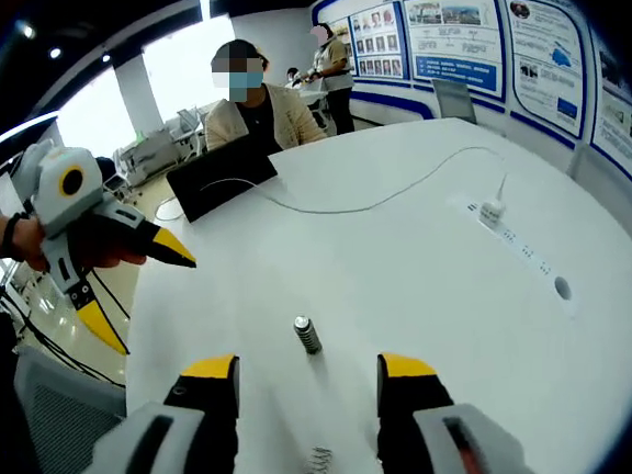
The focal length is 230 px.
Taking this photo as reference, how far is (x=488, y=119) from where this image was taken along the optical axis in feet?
4.693

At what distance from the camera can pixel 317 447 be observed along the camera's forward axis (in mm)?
134

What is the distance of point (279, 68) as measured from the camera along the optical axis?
3.404 metres

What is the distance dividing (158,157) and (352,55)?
3.705 m

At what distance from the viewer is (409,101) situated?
2265mm

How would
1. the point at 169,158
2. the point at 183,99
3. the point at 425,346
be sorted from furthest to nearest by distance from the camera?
the point at 169,158
the point at 183,99
the point at 425,346

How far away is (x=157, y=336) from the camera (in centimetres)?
23.8

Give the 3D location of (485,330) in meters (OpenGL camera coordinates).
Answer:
(0.182, -0.096, -0.182)

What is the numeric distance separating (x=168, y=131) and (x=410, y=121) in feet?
12.560

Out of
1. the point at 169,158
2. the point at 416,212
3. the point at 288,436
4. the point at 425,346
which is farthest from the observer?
the point at 169,158

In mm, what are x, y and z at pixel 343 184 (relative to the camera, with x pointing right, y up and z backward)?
(54, 101, -436)

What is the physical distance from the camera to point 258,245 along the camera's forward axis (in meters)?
0.343

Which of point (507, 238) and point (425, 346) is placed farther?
point (507, 238)

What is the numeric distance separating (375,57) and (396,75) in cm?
46.1

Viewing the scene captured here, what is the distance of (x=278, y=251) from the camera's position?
32.5cm

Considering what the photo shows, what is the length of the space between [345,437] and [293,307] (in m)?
0.151

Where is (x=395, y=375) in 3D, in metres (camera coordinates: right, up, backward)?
(0.034, -0.058, -0.080)

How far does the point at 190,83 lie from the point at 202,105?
50.6 cm

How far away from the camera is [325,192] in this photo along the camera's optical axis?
1.392 feet

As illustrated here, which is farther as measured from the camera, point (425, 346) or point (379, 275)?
point (379, 275)

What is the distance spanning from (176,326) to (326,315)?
0.199 metres

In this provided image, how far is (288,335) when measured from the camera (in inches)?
8.90

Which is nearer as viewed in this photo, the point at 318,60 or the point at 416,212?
the point at 416,212
